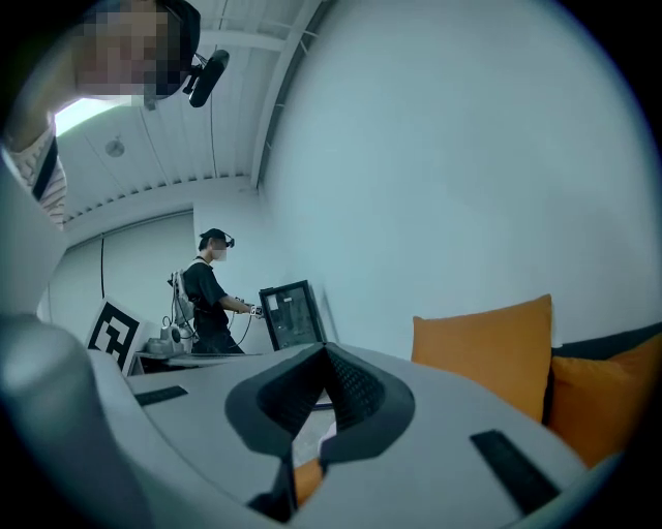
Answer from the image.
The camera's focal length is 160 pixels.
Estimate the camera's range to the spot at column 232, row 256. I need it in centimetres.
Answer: 188.2 cm
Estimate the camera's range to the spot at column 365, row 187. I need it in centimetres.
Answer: 63.4 cm
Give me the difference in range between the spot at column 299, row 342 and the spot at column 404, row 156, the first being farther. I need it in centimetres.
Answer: 61.5 cm
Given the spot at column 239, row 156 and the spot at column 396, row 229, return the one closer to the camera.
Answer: the spot at column 396, row 229
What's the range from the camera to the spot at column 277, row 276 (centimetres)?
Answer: 207.5 cm
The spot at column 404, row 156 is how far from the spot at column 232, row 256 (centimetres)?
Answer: 213.4 cm
